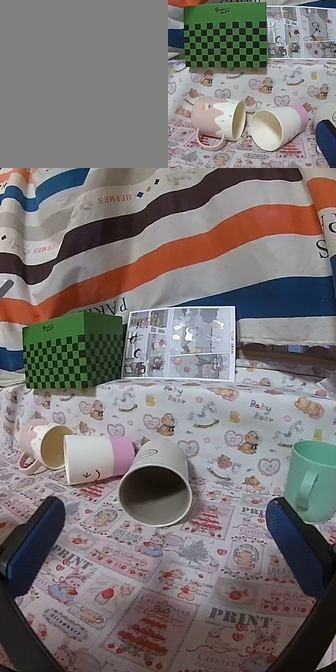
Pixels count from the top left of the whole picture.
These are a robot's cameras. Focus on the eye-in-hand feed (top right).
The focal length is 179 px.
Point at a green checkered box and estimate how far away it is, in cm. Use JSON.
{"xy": [225, 35], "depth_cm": 35.4}
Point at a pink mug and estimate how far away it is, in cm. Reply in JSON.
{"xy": [218, 121], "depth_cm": 31.4}
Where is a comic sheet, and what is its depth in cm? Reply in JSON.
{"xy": [306, 32], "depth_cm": 46.2}
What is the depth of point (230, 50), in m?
0.359
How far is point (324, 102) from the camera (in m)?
0.375
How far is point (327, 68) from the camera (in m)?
0.361
